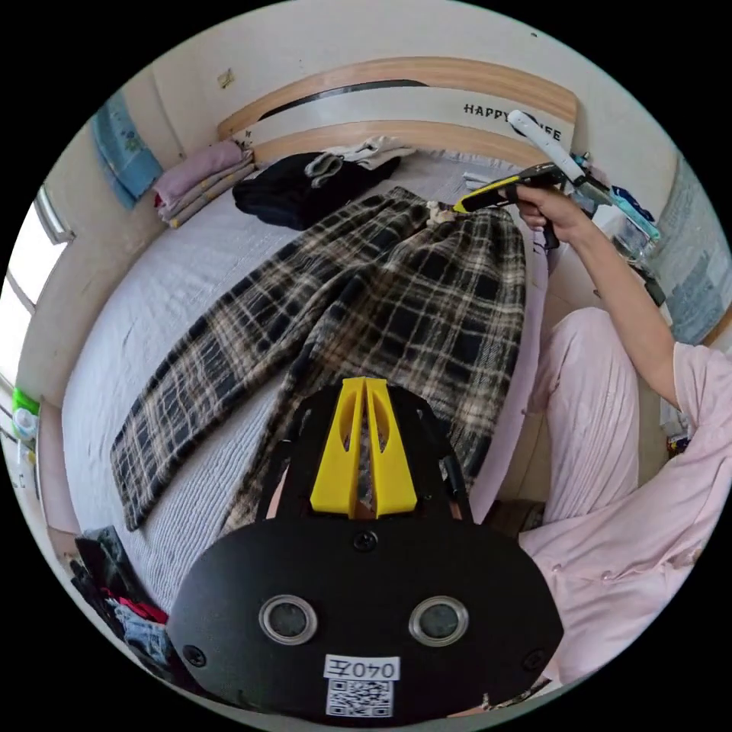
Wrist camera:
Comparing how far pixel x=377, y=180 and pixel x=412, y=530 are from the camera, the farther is pixel x=377, y=180.
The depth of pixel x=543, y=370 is 12.0 inches.
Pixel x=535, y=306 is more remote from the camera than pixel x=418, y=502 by 9.1 inches.
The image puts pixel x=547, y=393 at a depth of 11.8 inches.
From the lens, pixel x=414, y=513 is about 2.4 inches away.
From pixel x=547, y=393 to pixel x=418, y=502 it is 14.8 inches.
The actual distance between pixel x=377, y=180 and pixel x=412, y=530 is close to 28.2 inches.
